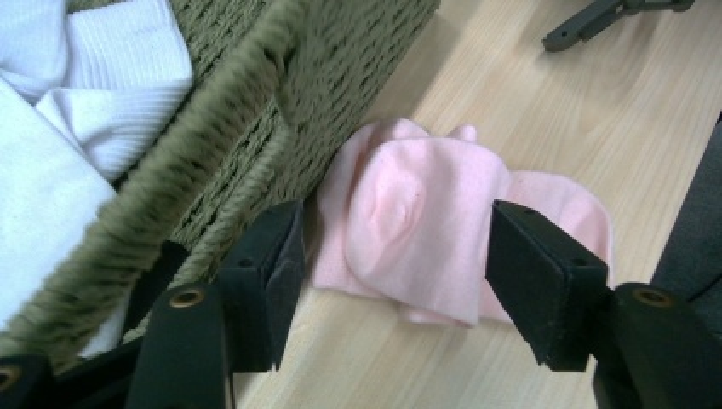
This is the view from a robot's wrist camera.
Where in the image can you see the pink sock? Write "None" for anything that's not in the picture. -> (426, 225)
